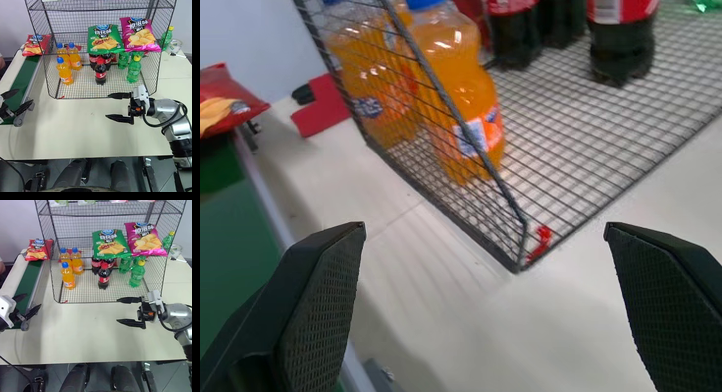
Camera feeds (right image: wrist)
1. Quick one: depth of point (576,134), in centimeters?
35.1 centimeters
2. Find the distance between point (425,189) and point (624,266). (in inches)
10.3 inches
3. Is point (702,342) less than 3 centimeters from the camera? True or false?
false
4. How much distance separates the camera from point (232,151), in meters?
0.343 meters
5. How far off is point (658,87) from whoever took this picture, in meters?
0.373 meters
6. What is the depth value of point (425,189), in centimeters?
34.7 centimeters
